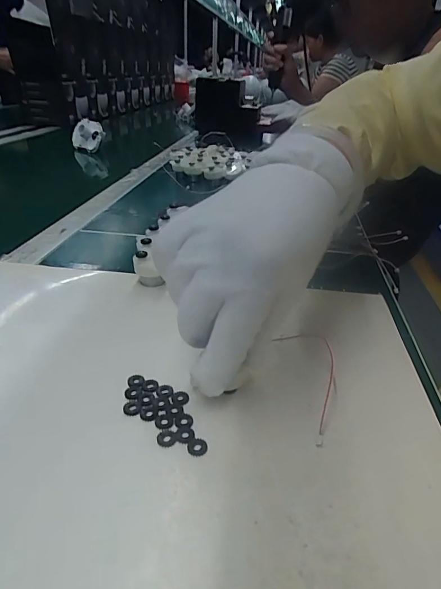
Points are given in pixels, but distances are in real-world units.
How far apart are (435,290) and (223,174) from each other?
151.2 cm

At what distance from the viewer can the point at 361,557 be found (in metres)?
0.168

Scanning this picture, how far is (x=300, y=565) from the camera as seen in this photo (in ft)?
0.550

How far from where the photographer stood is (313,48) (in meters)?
2.066

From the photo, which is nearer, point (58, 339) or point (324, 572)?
point (324, 572)

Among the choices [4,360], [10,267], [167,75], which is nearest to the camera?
[4,360]

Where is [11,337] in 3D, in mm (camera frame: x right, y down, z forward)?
(-150, 31, 285)

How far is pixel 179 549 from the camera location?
0.563 ft

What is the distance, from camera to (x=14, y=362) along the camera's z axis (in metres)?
0.267

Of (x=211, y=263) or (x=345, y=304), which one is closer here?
(x=211, y=263)

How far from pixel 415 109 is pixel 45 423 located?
1.114 feet

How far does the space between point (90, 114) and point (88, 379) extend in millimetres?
1221

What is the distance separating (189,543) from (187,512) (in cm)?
1.4

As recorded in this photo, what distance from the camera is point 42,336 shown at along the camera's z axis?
0.290 metres

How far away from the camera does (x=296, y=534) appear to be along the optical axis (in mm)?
179

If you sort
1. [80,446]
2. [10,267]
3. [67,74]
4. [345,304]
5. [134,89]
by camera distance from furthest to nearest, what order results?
[134,89] > [67,74] > [10,267] > [345,304] > [80,446]

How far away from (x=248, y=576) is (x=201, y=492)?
4.1 cm

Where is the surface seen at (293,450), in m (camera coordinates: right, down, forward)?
(0.040, 0.085, 0.216)

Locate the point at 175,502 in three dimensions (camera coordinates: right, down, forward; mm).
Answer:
(-22, 99, 189)

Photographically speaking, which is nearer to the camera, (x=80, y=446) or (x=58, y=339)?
(x=80, y=446)

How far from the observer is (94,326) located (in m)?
0.308

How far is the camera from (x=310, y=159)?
0.755 ft

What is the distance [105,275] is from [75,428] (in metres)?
0.184
